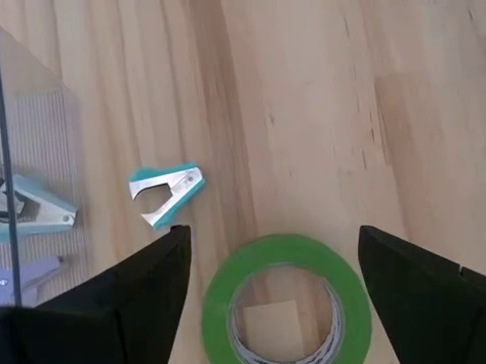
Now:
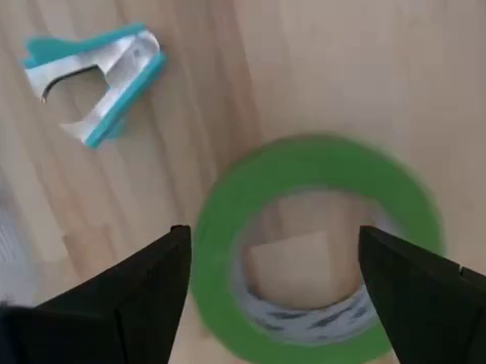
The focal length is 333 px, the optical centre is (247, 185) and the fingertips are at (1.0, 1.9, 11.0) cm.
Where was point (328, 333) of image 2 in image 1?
out of view
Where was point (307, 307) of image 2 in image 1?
[281, 360]
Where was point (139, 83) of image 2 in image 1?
[190, 194]
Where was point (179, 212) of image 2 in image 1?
[199, 278]
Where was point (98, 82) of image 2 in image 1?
[165, 193]
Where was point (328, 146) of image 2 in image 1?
[295, 240]
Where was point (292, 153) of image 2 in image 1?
[274, 242]
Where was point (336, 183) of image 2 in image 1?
[302, 264]
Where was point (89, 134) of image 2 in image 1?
[156, 221]
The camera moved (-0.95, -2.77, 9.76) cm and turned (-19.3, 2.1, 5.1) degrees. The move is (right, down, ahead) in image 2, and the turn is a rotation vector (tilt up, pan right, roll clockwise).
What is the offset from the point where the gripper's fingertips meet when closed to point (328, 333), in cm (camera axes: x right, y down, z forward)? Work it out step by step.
Same point in image 1: out of view, so can't triangulate
Estimated depth ≈ 16.8 cm
Right of the camera = (x - centre x) × depth / focal length = (328 - 247) × 16.8 / 333 = 4.1 cm
Down from the camera = (y - centre y) × depth / focal length = (333 - 185) × 16.8 / 333 = 7.5 cm
From the fingertips = (right, down, depth) - fingertips = (4.1, 7.5, 16.8) - (1.0, 1.9, 11.0) = (3.1, 5.6, 5.8) cm
Between the fingers? no
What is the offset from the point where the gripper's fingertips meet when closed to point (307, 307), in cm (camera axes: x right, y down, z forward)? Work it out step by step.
Same point in image 1: (281, 360)
Lens distortion: small
With the camera's turn undone = (281, 360) rotated by (19.3, -2.1, -5.1) degrees = (275, 231)
Shift in y = 231 - 307 = -76 px
Pixels from centre = 231 - 185 = 46 px
Depth = (focal length × move down - pixels from centre × move ahead) / shift = (333 × (-2.77) - 46 × 9.76) / (-76) = (-922.41 - 448.96) / (-76) = -1371.37 / (-76) = 18.0 cm
Right of the camera = (x - centre x) × depth / focal length = (307 - 247) × 18.0 / 333 = 3.2 cm
Down from the camera = (y - centre y) × depth / focal length = (307 - 185) × 18.0 / 333 = 6.6 cm
From the fingertips = (right, down, depth) - fingertips = (3.2, 6.6, 18.0) - (1.0, 1.9, 11.0) = (2.2, 4.7, 7.0) cm
Between the fingers? no
